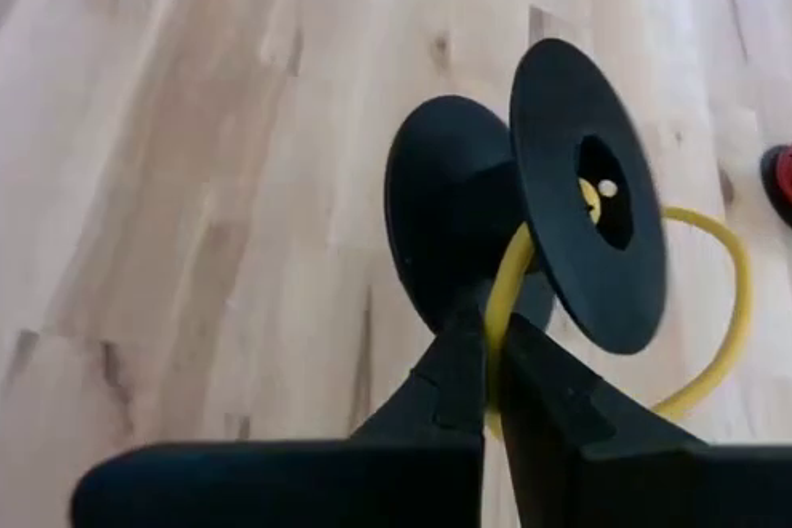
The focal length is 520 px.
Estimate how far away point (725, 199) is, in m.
0.306
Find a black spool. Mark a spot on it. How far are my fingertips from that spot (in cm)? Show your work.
Where the fingertips would meet: at (493, 332), depth ≈ 10.9 cm
Black spool: at (480, 178), depth ≈ 12.0 cm
Forward = object depth − fingertip depth = 12.0 − 10.9 = 1.1 cm
Right of the fingertips ≈ -0.2 cm
Down from the fingertips ≈ -3.4 cm
Straight-line distance = √(forward² + right² + down²) = √(1.1² + (-0.2)² + (-3.4)²) = 3.6 cm
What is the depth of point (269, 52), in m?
0.229
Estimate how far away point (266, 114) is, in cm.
21.8
